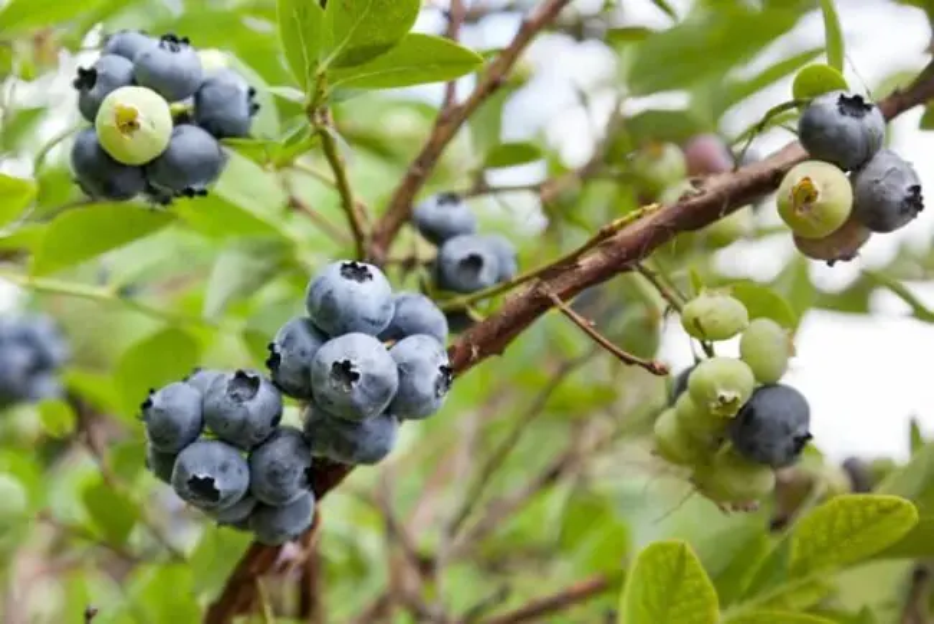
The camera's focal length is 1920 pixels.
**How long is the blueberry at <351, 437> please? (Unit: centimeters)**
1.6

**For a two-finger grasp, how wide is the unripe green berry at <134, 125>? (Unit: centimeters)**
1.4

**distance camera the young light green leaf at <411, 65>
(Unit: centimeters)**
35.3

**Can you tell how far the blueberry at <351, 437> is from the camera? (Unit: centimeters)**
33.6

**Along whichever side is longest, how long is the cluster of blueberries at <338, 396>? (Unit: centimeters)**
5.6

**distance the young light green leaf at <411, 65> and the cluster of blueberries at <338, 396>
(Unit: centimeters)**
6.7

